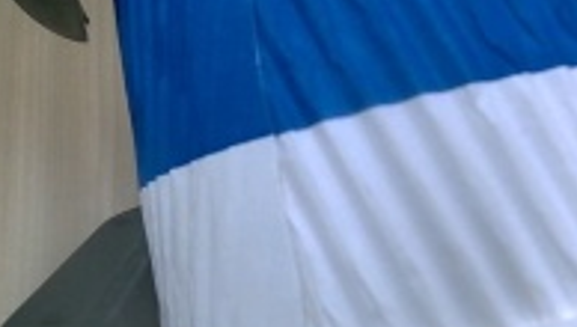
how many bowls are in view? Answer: There are no bowls in view.
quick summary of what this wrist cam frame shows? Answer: A close-up of a large ridged blue and white item, with a light wood-look surface and dark grey-green shapes at the left edge.
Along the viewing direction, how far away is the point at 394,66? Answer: 6.9cm
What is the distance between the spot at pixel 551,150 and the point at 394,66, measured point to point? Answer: 1.9cm
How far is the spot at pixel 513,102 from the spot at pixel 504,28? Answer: 0.8cm
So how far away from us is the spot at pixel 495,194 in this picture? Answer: 6.6cm
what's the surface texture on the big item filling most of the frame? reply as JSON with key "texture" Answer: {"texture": "ridged, with parallel pleat-like lines"}
